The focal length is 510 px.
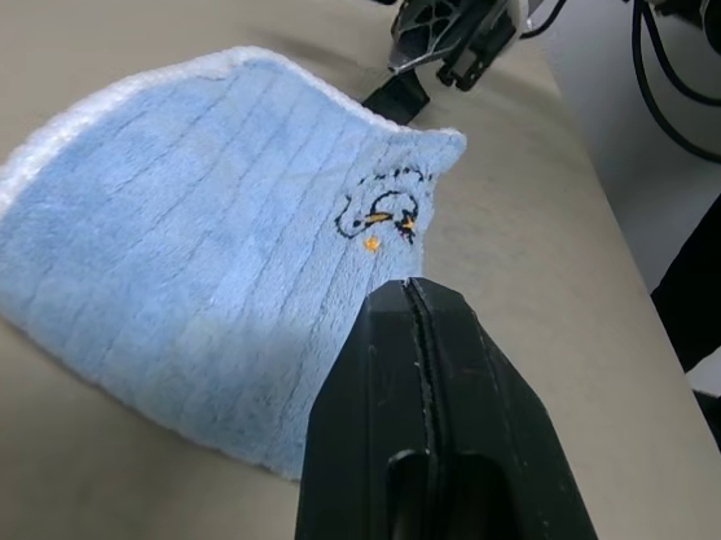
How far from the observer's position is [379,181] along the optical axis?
21.0 centimetres

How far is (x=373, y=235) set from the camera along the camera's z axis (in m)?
0.176

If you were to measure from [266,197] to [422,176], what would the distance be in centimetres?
7.0

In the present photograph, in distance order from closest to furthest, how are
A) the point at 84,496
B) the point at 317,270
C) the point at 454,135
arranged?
the point at 84,496 → the point at 317,270 → the point at 454,135

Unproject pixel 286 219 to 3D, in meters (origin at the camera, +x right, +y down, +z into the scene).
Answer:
(-0.027, -0.018, 0.184)

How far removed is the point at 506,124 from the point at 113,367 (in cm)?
32.4

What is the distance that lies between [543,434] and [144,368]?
0.110 m

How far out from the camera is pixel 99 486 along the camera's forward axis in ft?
0.396

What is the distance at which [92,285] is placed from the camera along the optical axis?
14.3 centimetres

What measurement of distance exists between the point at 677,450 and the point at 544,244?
0.115 m

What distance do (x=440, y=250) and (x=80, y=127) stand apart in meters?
0.147

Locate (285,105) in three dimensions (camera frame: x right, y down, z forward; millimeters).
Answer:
(-35, -76, 234)

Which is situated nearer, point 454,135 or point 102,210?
point 102,210

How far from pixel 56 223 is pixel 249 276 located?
0.188ft

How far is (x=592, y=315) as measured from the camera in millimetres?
236

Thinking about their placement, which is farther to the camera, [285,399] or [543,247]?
[543,247]

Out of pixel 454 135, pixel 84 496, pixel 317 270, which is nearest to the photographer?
pixel 84 496

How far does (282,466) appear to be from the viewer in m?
0.134

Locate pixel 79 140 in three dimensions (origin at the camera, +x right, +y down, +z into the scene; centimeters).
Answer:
(-8.8, -4.0, 15.6)

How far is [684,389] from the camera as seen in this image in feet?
0.716

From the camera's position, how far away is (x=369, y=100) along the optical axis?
30.1cm

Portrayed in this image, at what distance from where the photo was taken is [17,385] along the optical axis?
0.131m

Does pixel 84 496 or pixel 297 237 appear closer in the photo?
pixel 84 496
